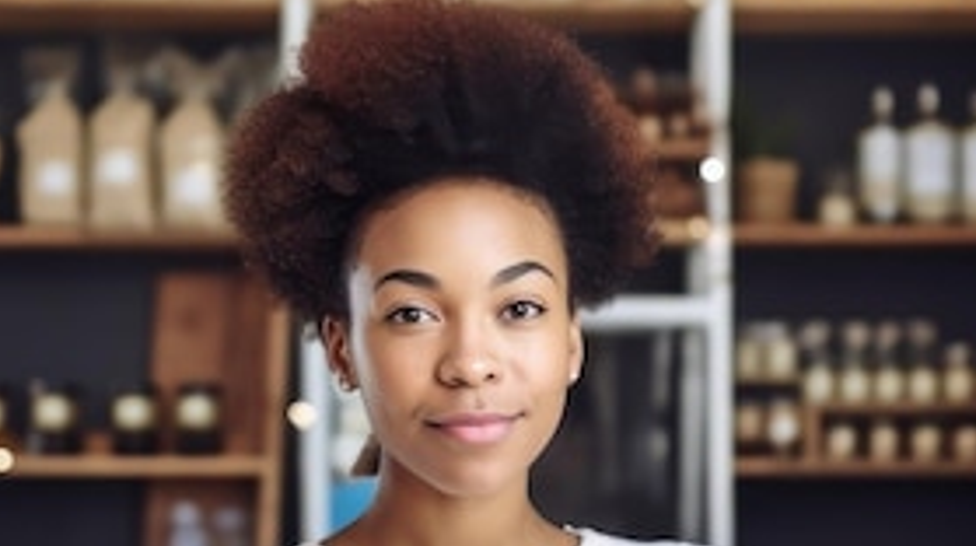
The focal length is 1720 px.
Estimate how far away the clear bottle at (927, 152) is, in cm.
345.9
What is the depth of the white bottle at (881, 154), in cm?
346.3
